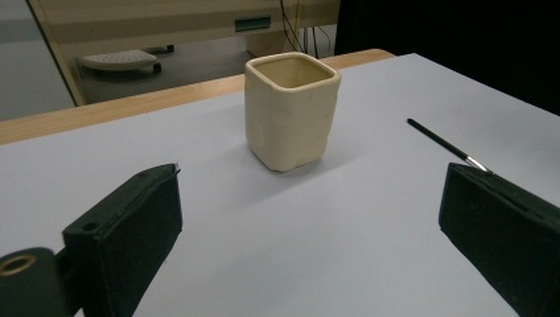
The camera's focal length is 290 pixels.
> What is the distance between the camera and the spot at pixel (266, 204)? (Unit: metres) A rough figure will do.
0.29 m
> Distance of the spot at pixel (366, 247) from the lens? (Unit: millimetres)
264 mm
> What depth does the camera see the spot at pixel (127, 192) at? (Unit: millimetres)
73 mm
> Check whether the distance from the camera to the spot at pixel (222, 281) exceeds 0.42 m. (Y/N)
N
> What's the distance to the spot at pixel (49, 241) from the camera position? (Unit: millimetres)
247 mm
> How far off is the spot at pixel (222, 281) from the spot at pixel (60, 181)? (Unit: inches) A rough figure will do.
8 in
